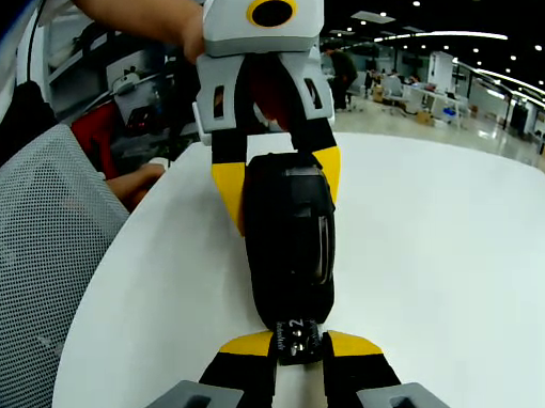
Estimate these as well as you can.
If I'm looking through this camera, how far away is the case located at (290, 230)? roughly 10.5 cm
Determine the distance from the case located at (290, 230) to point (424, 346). roughly 12.2 cm
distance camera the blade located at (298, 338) roughly 10.8 cm
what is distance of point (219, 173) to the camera roughly 13.7 cm
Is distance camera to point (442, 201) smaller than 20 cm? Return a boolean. false
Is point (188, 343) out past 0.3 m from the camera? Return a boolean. false
